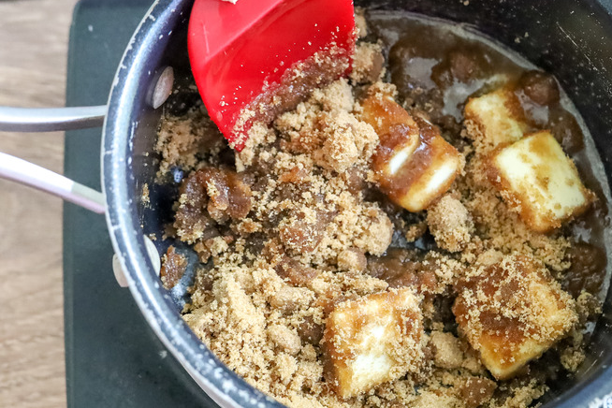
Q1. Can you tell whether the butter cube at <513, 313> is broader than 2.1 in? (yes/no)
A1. No

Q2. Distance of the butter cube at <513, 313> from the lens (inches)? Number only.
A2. 10

